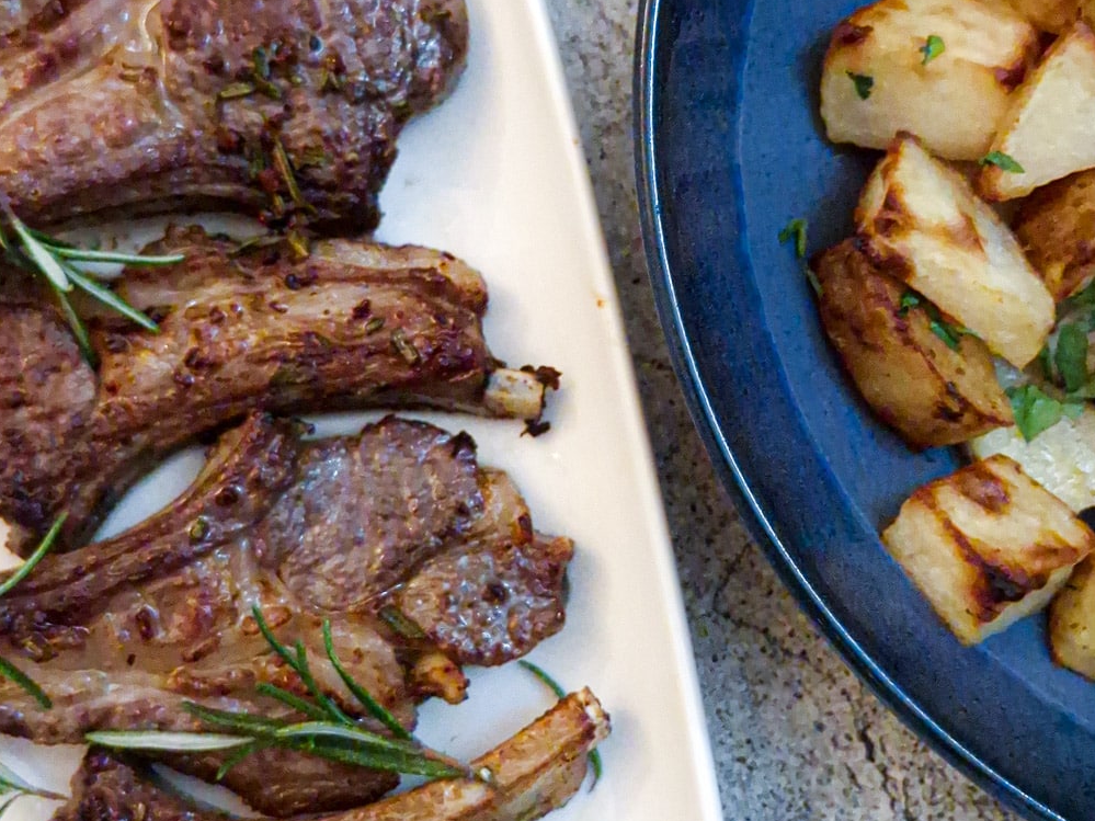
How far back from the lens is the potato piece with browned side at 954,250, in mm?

278

